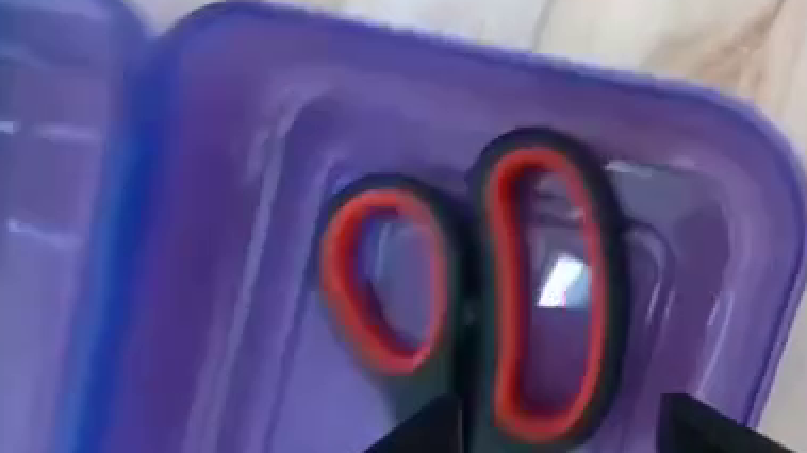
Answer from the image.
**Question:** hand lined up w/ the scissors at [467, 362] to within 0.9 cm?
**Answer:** No.

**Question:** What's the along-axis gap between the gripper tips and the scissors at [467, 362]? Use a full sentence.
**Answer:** For the fingertips to be even with the scissors at [467, 362], the arm must advance 5.0 cm.

